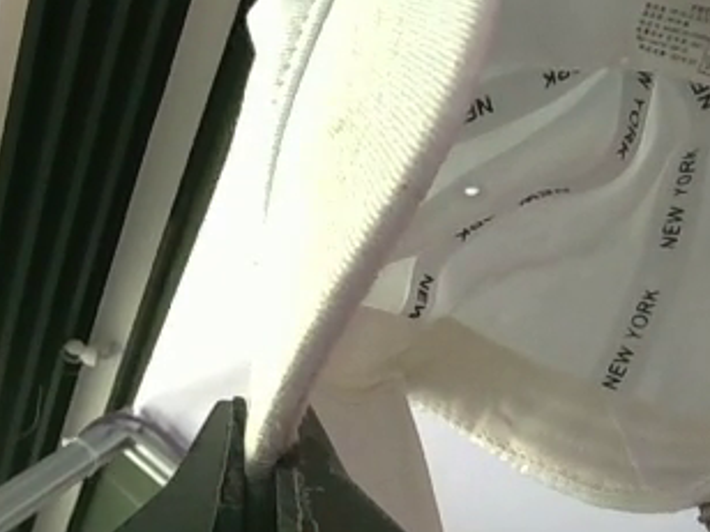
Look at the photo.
Relative to the camera, the point at column 204, row 348 sits at a depth of 0.9 m.
From the viewpoint of this photo, the point at column 116, row 507 is 3.6 m away.
Comparing how far the point at column 65, row 217 and the point at column 86, row 510 are from the camera, the nearer is the point at column 65, row 217.
The estimated depth of the point at column 217, row 397 from the camera is 0.9 m.
In camera coordinates, the point at column 220, row 298 has a depth of 0.9 m.
